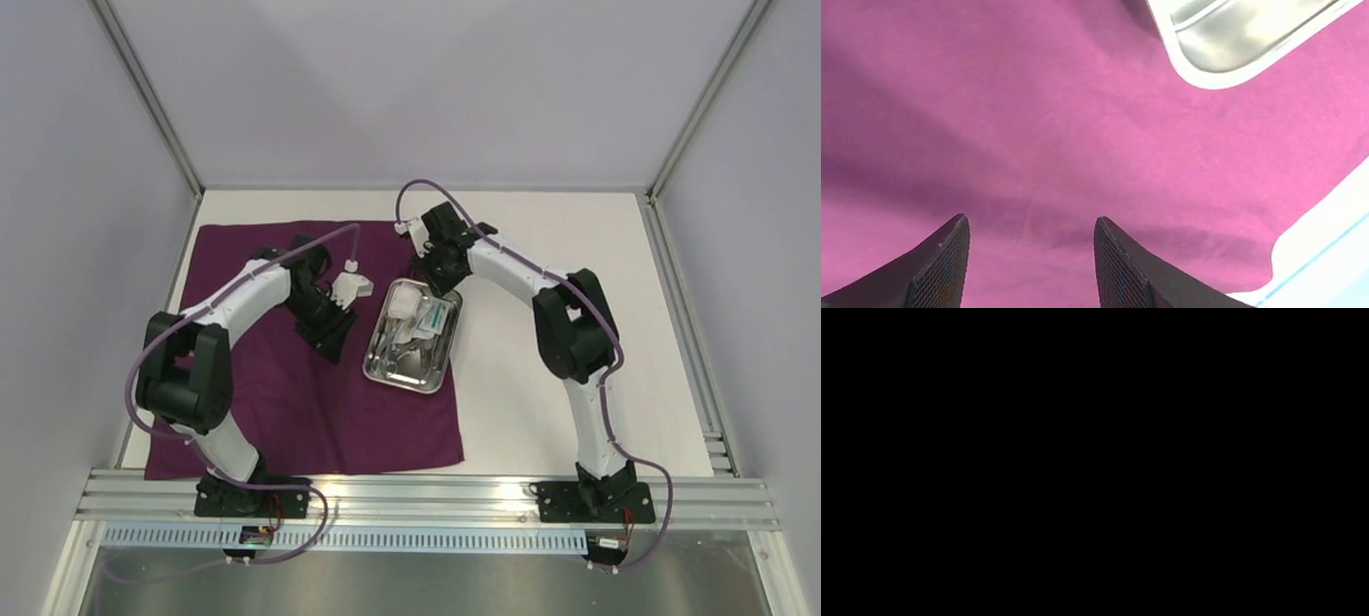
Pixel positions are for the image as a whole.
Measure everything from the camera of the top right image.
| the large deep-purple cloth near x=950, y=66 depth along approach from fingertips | 6 centimetres |
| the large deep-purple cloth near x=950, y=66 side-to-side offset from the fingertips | left: 3 centimetres |
